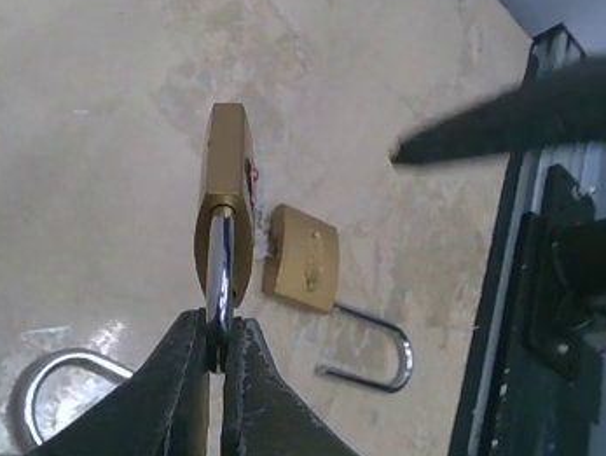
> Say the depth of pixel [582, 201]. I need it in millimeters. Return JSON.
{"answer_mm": 669}
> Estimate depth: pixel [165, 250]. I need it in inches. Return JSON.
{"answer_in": 14}
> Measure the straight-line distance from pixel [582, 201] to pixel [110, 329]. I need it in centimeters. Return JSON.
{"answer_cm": 50}
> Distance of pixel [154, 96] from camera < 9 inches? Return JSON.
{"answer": false}
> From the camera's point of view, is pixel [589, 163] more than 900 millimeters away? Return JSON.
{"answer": false}
